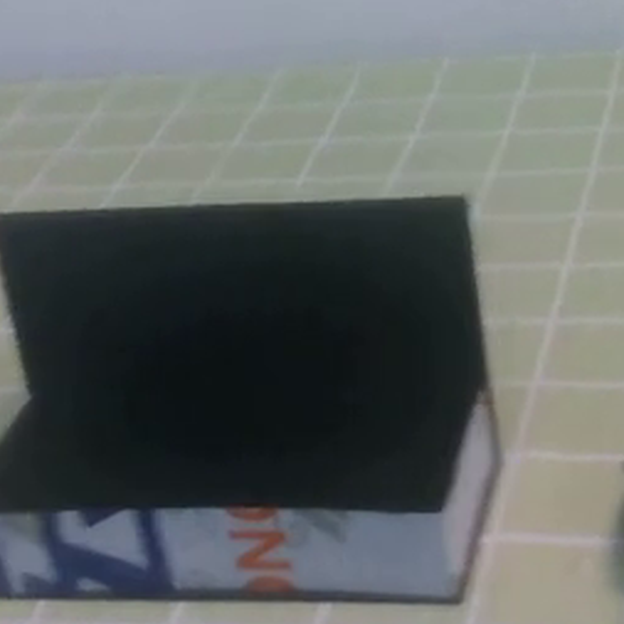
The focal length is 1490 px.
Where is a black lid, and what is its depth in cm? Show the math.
Position in the image: (233, 353)
Edge pixels: (20, 353), (482, 353)
Span in the image = 482 - 20 = 462 px
True span ≈ 15.7 cm
Depth = focal length * true span / span in the image = 1490 * 15.7 / 462 = 50.6 cm
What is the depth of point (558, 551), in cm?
47.5
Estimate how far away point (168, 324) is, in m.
0.493
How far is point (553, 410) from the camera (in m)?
0.535
